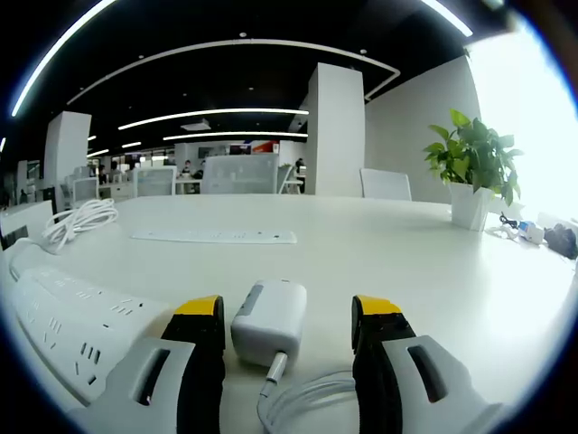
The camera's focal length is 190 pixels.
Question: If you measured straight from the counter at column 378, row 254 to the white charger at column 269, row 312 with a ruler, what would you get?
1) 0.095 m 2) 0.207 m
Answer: 2) 0.207 m

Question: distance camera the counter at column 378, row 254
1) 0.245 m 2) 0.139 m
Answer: 1) 0.245 m

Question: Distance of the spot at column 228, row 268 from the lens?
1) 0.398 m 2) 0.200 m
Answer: 2) 0.200 m

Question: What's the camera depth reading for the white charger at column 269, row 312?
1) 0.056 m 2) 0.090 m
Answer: 2) 0.090 m

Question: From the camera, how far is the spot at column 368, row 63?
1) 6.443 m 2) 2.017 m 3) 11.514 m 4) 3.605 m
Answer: 2) 2.017 m

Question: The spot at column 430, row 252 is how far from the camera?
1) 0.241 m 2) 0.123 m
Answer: 1) 0.241 m

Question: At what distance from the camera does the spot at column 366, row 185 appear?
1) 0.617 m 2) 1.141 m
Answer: 2) 1.141 m

